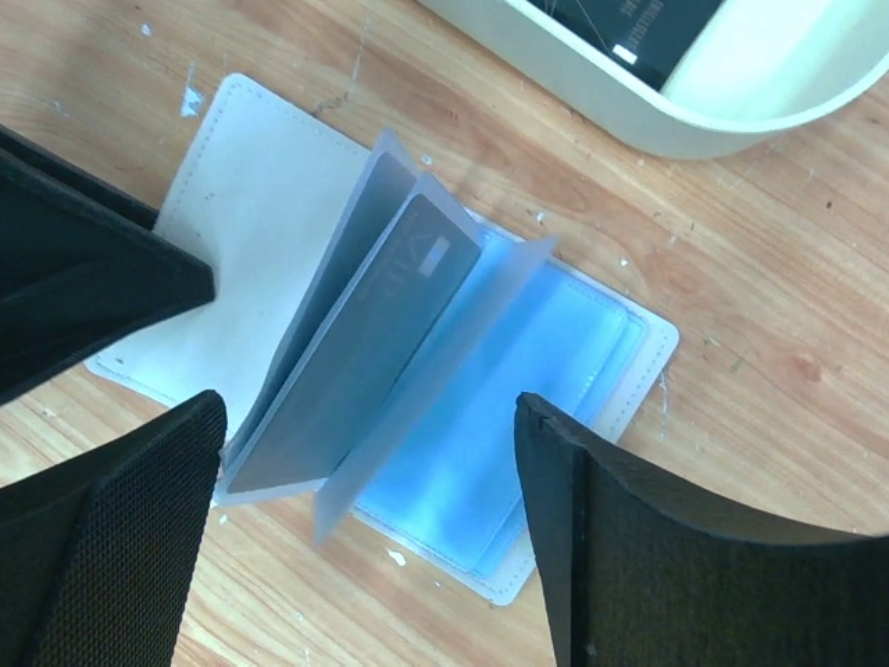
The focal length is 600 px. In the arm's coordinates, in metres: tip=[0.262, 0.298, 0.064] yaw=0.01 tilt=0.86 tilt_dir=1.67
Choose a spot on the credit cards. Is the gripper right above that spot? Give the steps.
Credit cards: pixel (366, 348)
Spot straight below the gripper: (380, 398)
Offset right in the picture ≈ -0.002 m
Offset up in the picture ≈ 0.014 m
Picture right, in the arm's axes = (cos(yaw), sin(yaw)) = (cos(0.01), sin(0.01)) = (1.000, 0.010)
Picture up, in the arm's axes = (-sin(yaw), cos(yaw)) = (-0.010, 1.000)
Move = offset right × picture right + offset up × picture up = -0.002 × (1.000, 0.010) + 0.014 × (-0.010, 1.000) = (-0.002, 0.014) m
Goal = tip + move = (0.262, 0.298) + (-0.002, 0.014) = (0.260, 0.312) m
Length of the move = √((-0.002)² + 0.014²) = 0.014 m
Lined up (within 0.02 m)? 0.014 < 0.02, so yes
